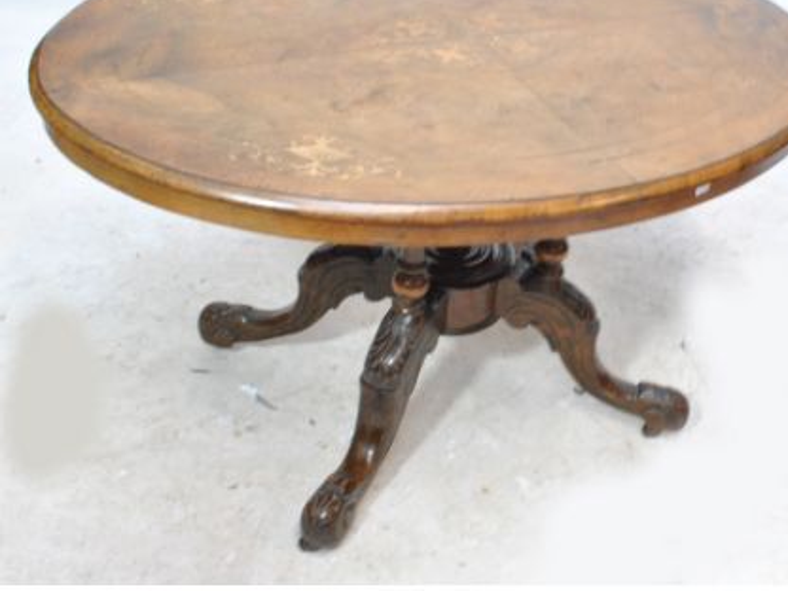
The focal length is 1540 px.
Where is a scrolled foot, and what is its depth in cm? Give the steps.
Location: (376, 404)
Opposite edges: (319, 548), (421, 264)
Size in the image = sqrt((421 - 319)^2 + (548 - 264)^2) = 302 px
True size ≈ 49.4 cm
Distance from the camera = focal length * true size / size in the image = 1540 * 49.4 / 302 = 251.9 cm
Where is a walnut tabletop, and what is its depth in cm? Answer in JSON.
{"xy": [429, 129], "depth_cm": 216.4}
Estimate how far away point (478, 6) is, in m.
2.579
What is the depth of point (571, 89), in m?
2.274
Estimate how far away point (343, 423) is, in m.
2.745
